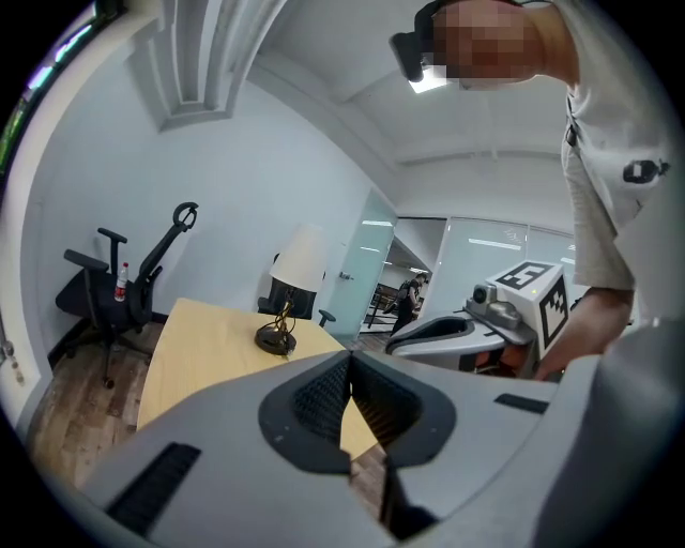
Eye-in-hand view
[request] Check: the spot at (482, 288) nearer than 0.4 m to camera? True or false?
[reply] True
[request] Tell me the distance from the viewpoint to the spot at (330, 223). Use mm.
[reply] 1880 mm
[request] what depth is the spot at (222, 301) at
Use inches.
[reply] 51 in
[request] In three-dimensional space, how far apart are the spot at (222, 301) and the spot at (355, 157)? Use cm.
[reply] 239 cm
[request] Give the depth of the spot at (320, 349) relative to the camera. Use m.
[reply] 0.55 m
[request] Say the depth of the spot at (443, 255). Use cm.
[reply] 198 cm
